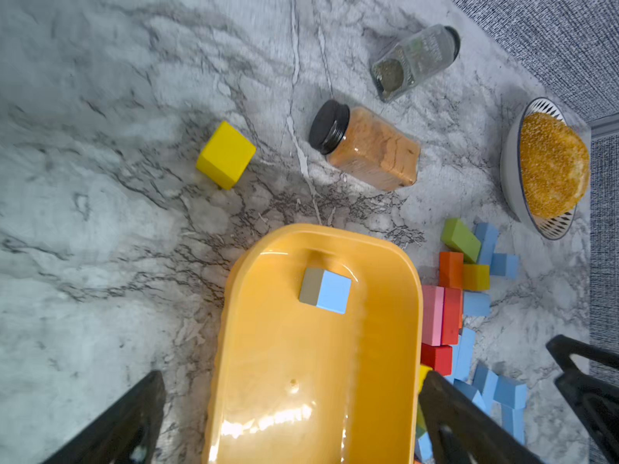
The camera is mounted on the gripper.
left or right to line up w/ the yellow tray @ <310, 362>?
right

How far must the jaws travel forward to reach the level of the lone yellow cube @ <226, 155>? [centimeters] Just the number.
12.2

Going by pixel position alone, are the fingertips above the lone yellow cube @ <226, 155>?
no

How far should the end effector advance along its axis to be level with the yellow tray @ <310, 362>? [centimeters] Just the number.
9.8

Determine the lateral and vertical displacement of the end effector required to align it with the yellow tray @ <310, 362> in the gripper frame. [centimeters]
2.0 right, then 11.1 down

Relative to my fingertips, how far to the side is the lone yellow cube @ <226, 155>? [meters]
0.042 left

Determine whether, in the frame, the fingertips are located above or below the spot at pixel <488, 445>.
above

